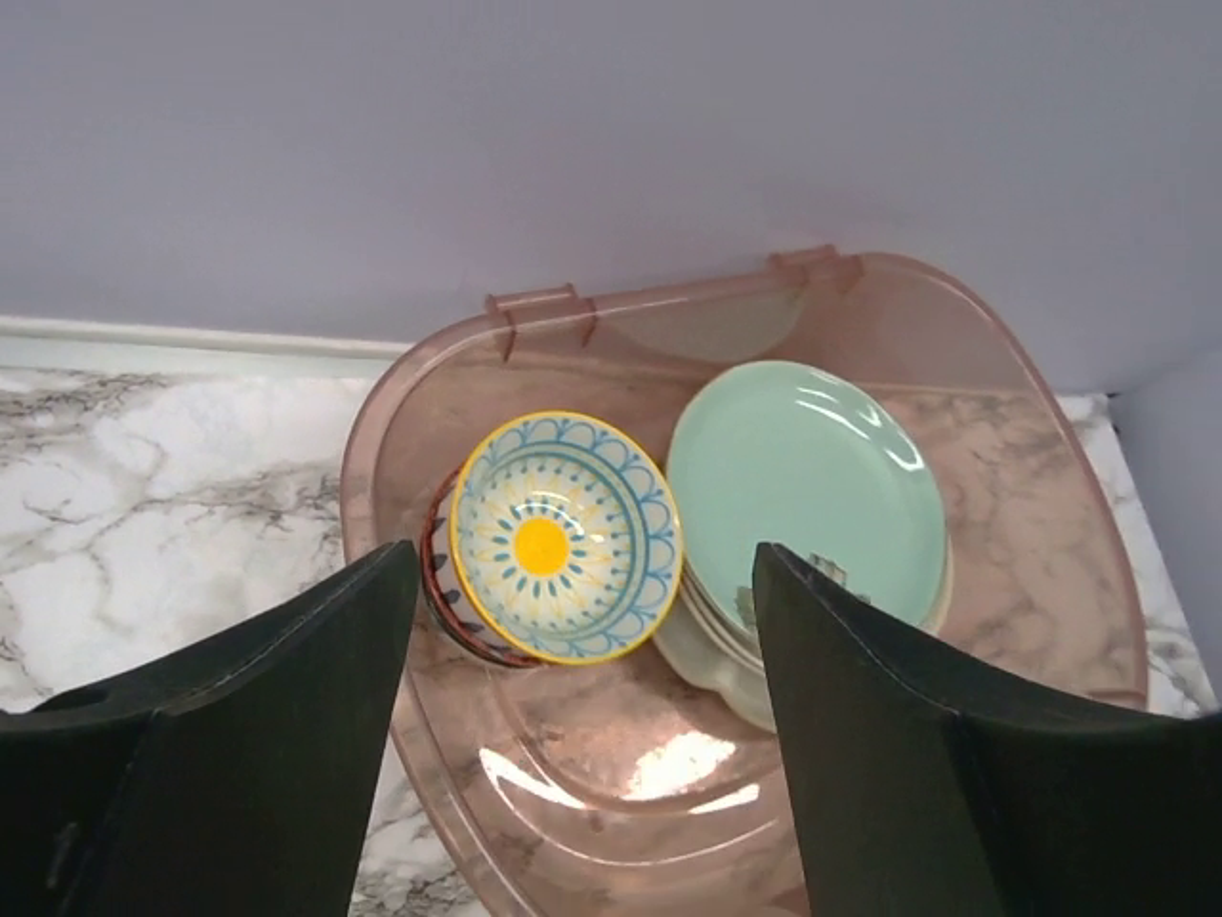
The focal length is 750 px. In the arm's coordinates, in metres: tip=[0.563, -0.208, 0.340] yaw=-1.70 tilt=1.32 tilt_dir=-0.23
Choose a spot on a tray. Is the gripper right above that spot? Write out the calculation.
Tray: pixel (592, 791)
Going straight down, the gripper lands at: (412, 720)
Error right in the image ≈ 0.106 m
Error up in the image ≈ -0.036 m
Image right, in the arm's axes = (cos(yaw), sin(yaw)) = (cos(-1.70), sin(-1.70)) = (-0.129, -0.992)
Image up, in the arm's axes = (-sin(yaw), cos(yaw)) = (0.992, -0.129)
Move = error right × image right + error up × image up = 0.106 × (-0.129, -0.992) + (-0.036) × (0.992, -0.129) = (-0.049, -0.101) m
Goal = tip + move = (0.563, -0.208) + (-0.049, -0.101) = (0.514, -0.309) m
Length of the move = √((-0.049)² + (-0.101)²) = 0.112 m
Lined up (within 0.02 m)? 0.112 ≥ 0.02, so no
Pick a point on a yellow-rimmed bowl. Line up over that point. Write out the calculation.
Yellow-rimmed bowl: pixel (566, 535)
Going straight down, the gripper lands at: (412, 720)
Error right in the image ≈ 0.064 m
Error up in the image ≈ 0.091 m
Image right, in the arm's axes = (cos(yaw), sin(yaw)) = (cos(-1.70), sin(-1.70)) = (-0.129, -0.992)
Image up, in the arm's axes = (-sin(yaw), cos(yaw)) = (0.992, -0.129)
Move = error right × image right + error up × image up = 0.064 × (-0.129, -0.992) + 0.091 × (0.992, -0.129) = (0.082, -0.075) m
Goal = tip + move = (0.563, -0.208) + (0.082, -0.075) = (0.645, -0.283) m
Length of the move = √(0.082² + (-0.075)²) = 0.111 m
Already lined up (within 0.02 m)? 0.111 ≥ 0.02, so no
